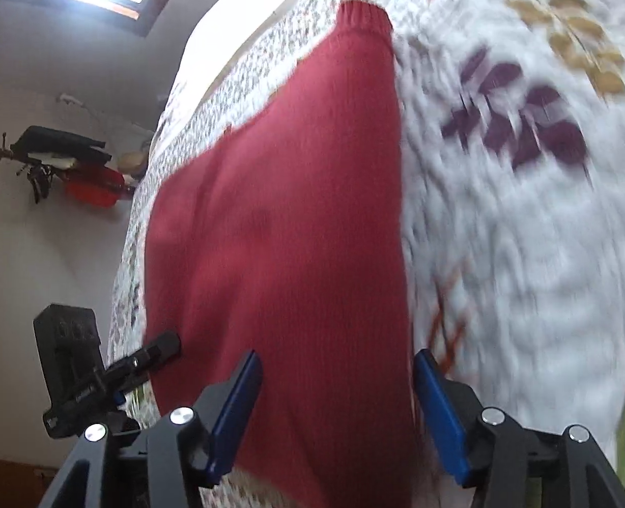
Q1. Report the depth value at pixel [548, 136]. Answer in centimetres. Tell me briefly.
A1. Pixel [548, 136] sits 11.2 centimetres from the camera.

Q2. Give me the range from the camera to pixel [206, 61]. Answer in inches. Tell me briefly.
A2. The distance between the lens and pixel [206, 61] is 31.7 inches.

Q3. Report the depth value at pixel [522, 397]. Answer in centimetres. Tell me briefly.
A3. From the viewpoint of this photo, pixel [522, 397] is 10.0 centimetres away.

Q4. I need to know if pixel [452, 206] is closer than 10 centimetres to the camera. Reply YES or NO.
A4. NO.

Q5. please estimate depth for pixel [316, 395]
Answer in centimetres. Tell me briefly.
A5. From the viewpoint of this photo, pixel [316, 395] is 12.6 centimetres away.

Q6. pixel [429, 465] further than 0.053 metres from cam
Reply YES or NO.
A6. YES.

